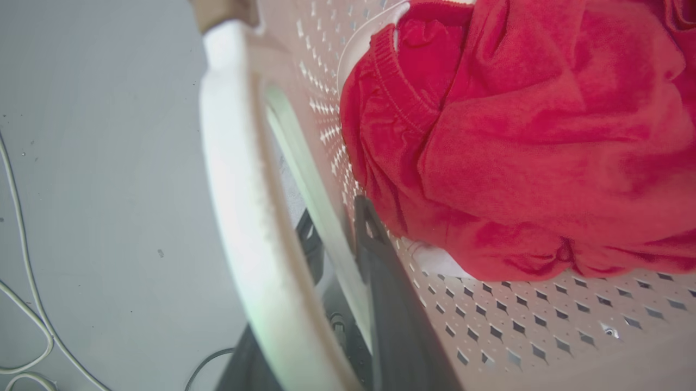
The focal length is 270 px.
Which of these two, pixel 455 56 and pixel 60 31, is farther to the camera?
pixel 60 31

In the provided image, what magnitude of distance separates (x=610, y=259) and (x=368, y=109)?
18.2 cm

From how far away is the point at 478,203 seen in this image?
0.520 feet

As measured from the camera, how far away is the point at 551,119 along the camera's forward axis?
15.0 centimetres

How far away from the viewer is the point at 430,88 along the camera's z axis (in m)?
0.177

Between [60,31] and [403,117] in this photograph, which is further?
[60,31]

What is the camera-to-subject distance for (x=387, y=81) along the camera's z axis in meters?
0.170

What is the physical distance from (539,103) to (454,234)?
0.093 metres

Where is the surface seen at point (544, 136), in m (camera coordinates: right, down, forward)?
(0.113, -0.028, 0.150)

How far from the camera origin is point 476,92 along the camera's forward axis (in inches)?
6.62

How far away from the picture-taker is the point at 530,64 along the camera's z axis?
15.6 centimetres

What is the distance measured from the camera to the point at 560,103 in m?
0.147

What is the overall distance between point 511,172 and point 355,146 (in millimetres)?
98

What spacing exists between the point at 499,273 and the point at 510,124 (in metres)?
0.102

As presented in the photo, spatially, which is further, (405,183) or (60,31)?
(60,31)

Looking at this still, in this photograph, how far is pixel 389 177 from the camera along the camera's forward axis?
18.1 cm

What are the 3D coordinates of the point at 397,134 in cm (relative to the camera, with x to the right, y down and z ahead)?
(3.3, -3.4, 17.6)

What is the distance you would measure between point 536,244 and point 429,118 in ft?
0.347

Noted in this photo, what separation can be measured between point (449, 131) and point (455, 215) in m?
0.056

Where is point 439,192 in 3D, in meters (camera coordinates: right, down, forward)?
(0.057, 0.004, 0.166)

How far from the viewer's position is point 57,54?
0.392 m
